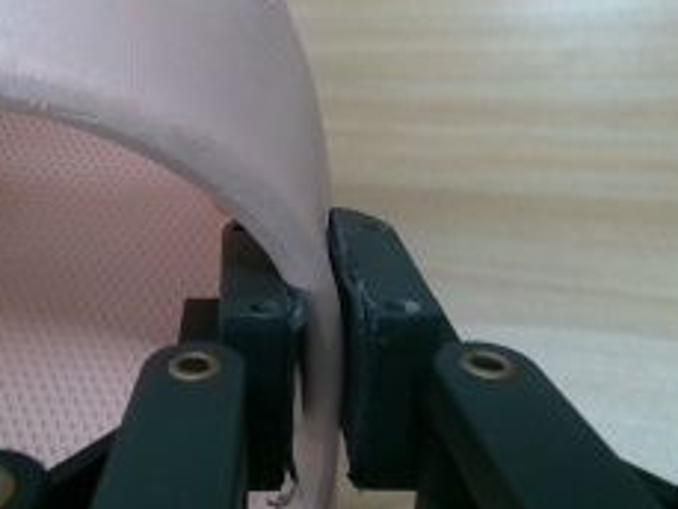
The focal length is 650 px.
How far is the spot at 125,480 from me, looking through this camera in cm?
5.4 cm
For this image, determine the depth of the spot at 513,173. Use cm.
23.6 cm
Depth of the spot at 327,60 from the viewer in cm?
27.3 cm
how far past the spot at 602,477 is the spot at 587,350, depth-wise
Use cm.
14.9 cm
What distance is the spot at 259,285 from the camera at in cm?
8.5 cm
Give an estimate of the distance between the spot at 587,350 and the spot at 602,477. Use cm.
15.8 cm
